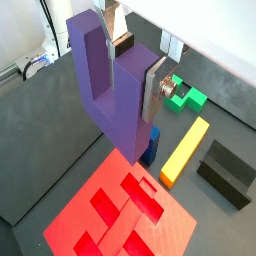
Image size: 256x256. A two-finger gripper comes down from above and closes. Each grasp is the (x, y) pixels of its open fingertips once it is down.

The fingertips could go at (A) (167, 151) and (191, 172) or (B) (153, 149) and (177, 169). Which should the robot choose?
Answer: A

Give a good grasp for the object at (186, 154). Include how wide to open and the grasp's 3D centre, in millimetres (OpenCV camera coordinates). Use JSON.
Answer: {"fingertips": [[176, 145], [193, 161]], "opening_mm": 59, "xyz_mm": [177, 53, 464]}

